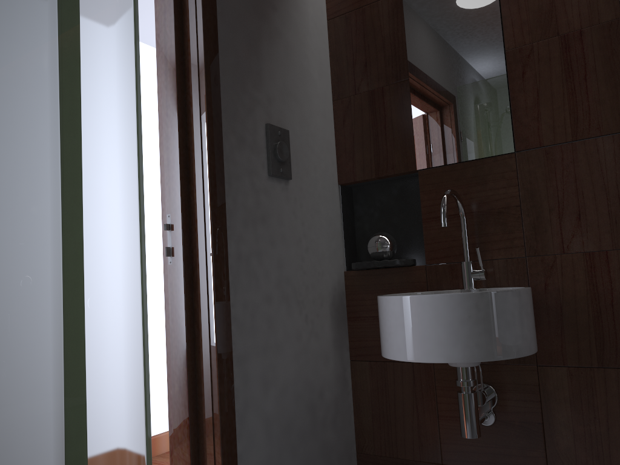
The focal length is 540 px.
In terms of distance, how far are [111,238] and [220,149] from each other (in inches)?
47.7

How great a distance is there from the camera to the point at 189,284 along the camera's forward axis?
1.43 meters

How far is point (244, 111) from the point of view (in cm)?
157

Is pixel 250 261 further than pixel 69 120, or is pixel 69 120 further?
pixel 250 261

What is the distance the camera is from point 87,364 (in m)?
0.27

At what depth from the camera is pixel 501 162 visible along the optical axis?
1649mm

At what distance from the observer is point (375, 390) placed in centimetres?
185

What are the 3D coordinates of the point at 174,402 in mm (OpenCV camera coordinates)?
(-357, 447, 1409)

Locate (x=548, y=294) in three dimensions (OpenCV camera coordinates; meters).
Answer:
(0.69, 0.18, 1.55)

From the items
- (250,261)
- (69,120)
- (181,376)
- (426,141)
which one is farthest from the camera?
(426,141)

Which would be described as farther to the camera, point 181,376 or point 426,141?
point 426,141

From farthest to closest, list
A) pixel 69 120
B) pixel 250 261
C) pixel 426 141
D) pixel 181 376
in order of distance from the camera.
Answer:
1. pixel 426 141
2. pixel 250 261
3. pixel 181 376
4. pixel 69 120

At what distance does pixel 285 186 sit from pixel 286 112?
0.25 meters

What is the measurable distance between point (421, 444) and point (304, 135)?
1093 millimetres

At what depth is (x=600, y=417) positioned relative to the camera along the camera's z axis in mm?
1464

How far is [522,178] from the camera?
1.61 m

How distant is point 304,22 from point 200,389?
4.22 feet

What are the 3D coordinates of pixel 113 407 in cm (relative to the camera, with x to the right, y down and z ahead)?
(-10, 9, 28)

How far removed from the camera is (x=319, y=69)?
1.96 metres

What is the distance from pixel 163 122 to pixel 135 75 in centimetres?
123

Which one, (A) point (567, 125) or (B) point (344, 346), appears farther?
(B) point (344, 346)

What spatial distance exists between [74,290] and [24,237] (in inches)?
1.4

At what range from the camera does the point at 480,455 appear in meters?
1.64
